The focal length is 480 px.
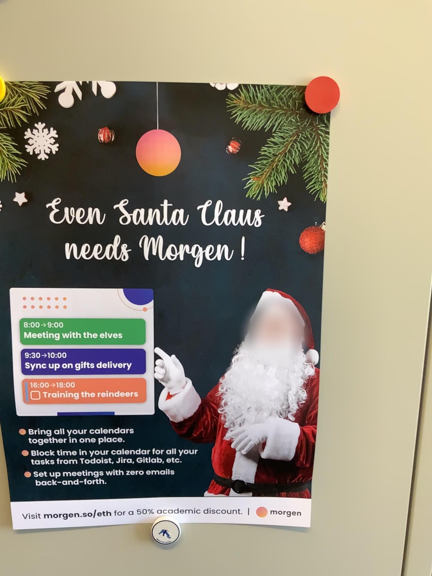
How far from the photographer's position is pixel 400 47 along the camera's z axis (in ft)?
1.34

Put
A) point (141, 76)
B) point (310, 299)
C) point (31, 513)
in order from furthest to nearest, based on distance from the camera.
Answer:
1. point (31, 513)
2. point (310, 299)
3. point (141, 76)

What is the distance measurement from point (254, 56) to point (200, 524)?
1.47 ft

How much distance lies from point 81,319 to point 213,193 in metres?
0.16

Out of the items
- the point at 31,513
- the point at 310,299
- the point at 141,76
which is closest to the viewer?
the point at 141,76

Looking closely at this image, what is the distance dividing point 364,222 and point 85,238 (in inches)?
9.9

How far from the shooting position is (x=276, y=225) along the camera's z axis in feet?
1.42

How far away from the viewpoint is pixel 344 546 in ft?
1.64

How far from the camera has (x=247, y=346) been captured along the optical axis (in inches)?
17.6

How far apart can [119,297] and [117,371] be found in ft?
0.23

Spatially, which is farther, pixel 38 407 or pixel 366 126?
pixel 38 407

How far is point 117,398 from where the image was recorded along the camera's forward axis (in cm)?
45

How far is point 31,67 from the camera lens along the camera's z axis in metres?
0.41

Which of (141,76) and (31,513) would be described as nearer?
(141,76)

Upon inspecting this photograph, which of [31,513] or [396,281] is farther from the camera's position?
[31,513]

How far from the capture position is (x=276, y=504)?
488 millimetres

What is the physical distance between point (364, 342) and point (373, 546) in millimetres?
223

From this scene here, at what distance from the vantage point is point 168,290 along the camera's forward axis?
0.43 m

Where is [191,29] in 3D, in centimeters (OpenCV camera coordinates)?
(-2, -21, 40)

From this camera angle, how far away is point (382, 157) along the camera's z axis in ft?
1.40

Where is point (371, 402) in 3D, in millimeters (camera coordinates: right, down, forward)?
(153, 118, 472)

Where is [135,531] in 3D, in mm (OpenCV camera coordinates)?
(-82, 254, 492)

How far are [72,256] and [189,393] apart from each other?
165mm
